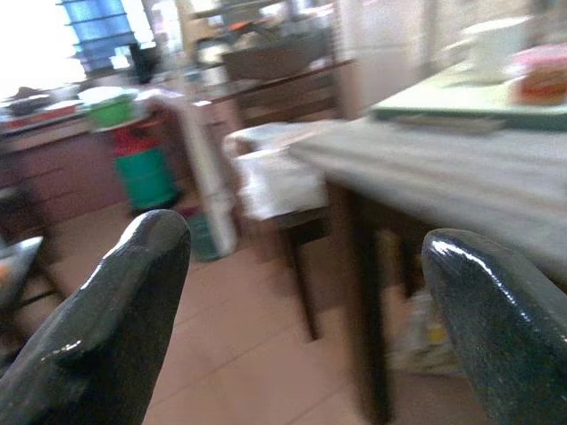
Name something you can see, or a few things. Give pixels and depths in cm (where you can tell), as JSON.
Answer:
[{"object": "green bin", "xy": [145, 173]}, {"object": "white bag", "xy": [276, 170], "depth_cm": 88.4}]

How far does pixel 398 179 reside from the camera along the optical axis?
40.8 centimetres

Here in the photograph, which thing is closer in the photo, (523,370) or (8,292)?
(523,370)

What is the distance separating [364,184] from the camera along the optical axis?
42.7 centimetres

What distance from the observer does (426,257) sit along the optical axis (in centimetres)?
9.8

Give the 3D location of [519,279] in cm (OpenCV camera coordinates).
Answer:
(4.4, 1.3, 6.7)

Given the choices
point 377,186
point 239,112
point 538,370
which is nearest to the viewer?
point 538,370

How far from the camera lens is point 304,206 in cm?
91.1

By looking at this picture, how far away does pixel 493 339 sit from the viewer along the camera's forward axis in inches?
2.77

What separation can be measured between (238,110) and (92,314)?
3.585 feet

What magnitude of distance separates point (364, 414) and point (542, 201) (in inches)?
30.07

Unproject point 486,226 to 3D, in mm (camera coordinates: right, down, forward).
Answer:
(167, 11, 294)

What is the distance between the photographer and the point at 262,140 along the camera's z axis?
3.171ft

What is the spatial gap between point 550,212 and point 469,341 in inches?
10.76

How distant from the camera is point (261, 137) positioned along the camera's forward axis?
3.212ft

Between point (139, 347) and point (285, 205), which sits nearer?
point (139, 347)

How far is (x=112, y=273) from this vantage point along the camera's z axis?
0.069 meters

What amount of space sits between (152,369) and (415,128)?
533 mm
